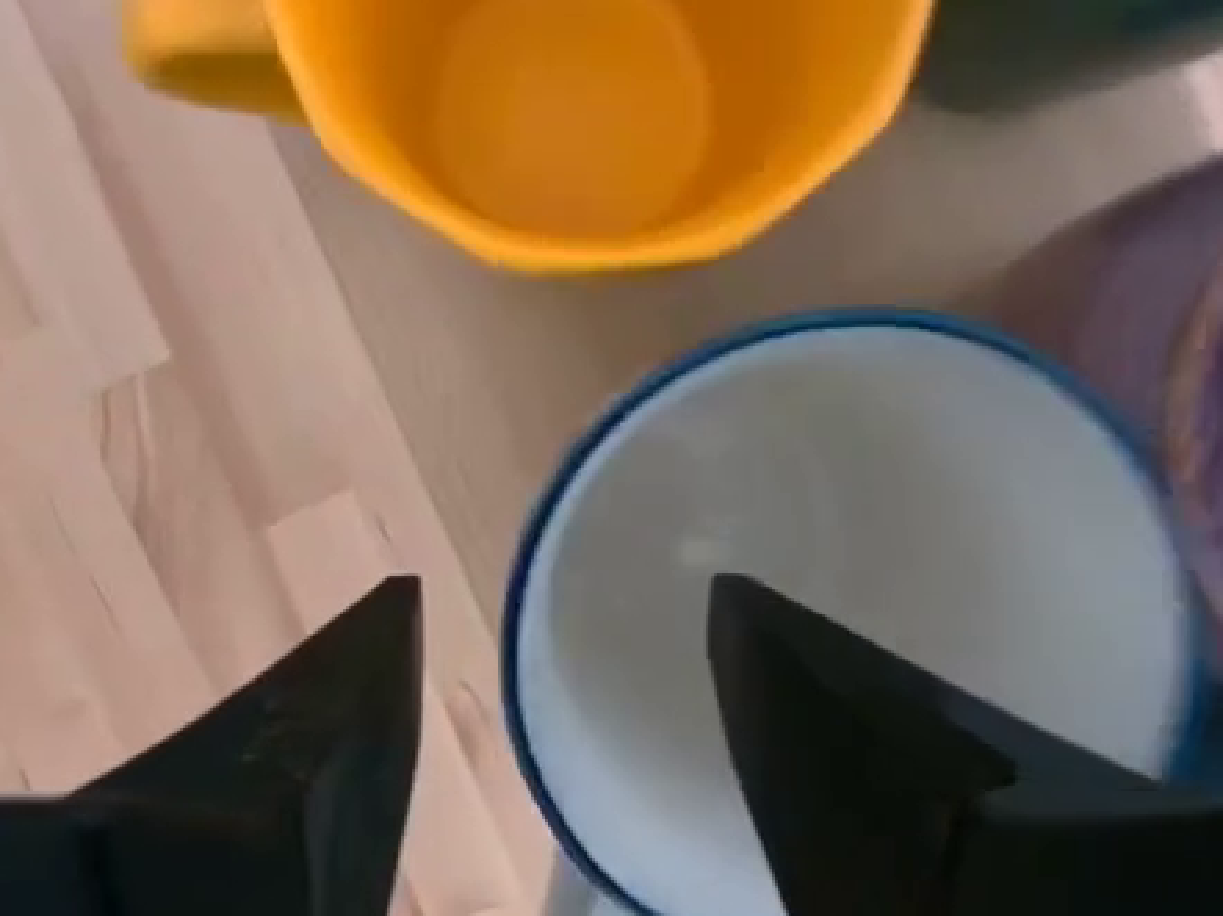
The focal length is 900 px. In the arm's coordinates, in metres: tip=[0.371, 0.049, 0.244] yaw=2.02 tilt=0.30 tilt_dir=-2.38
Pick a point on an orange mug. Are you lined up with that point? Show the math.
Orange mug: pixel (579, 89)
Spot straight below the gripper: (574, 454)
Gap right in the image ≈ 0.000 m
Gap up in the image ≈ 0.091 m
Image right, in the arm's axes = (cos(yaw), sin(yaw)) = (cos(2.02), sin(2.02)) = (-0.434, 0.901)
Image up, in the arm's axes = (-sin(yaw), cos(yaw)) = (-0.901, -0.434)
Move = gap right * image right + gap up * image up = 0.000 * (-0.434, 0.901) + 0.091 * (-0.901, -0.434) = (-0.082, -0.039) m
New position = tip + move = (0.371, 0.049) + (-0.082, -0.039) = (0.289, 0.010) m
Distance to move = sqrt((-0.082)^2 + (-0.039)^2) = 0.091 m
Lined up (within 0.02 m)? 0.091 >= 0.02, so no
